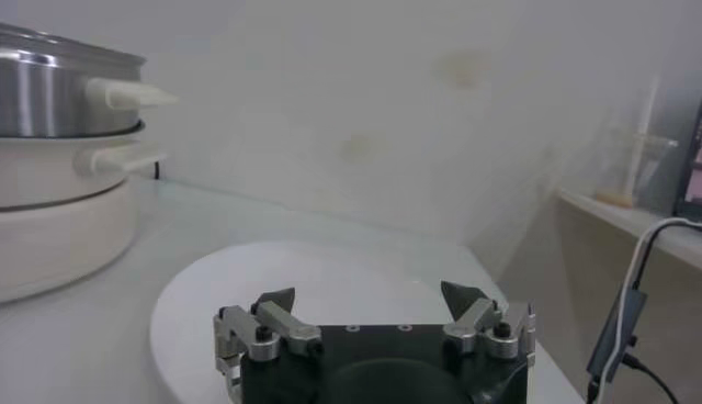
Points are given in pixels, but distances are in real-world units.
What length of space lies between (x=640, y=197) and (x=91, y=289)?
2.719ft

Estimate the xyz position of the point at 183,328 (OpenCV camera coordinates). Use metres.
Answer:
(-0.147, 0.104, 0.310)

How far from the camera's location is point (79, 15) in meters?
0.617

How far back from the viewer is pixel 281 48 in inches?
24.05

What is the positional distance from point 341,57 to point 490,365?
575mm

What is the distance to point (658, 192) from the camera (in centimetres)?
66.1

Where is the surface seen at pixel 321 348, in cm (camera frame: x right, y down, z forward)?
(-1.3, 5.7, 14.7)

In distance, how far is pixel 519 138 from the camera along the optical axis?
659 millimetres

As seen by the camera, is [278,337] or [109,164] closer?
[278,337]

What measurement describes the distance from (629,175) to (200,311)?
0.709 metres

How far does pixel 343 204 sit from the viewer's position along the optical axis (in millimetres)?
698

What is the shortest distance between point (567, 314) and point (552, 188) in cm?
28.7

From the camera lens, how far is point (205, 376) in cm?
27.5

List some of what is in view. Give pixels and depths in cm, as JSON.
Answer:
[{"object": "steamer", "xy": [55, 100], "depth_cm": 28.5}]

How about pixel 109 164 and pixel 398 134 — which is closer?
pixel 109 164

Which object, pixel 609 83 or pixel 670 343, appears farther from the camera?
pixel 670 343

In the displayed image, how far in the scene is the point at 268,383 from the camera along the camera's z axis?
0.130 m

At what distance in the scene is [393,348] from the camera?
148mm
